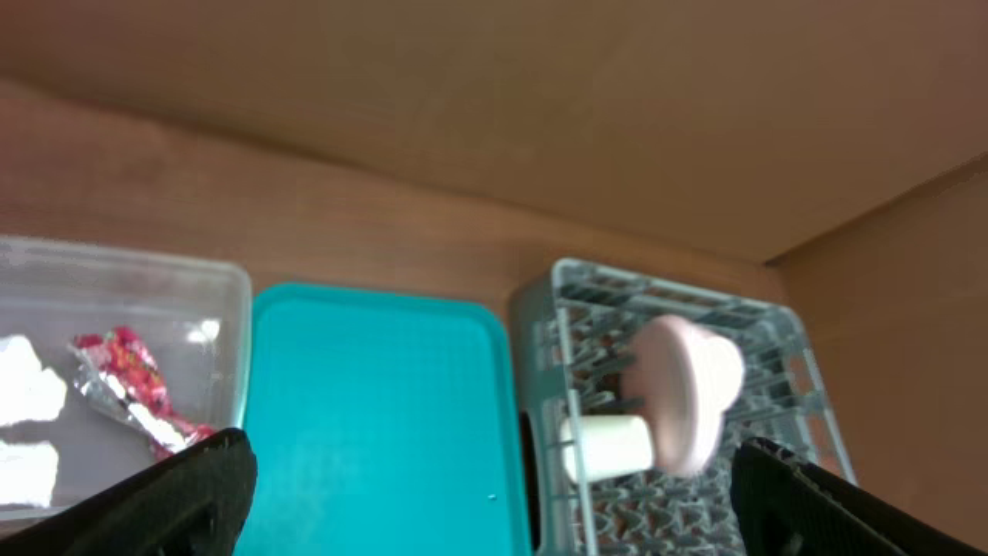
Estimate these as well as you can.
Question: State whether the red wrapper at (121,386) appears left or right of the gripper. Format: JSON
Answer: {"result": "left"}

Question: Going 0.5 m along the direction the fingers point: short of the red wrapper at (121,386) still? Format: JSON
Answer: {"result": false}

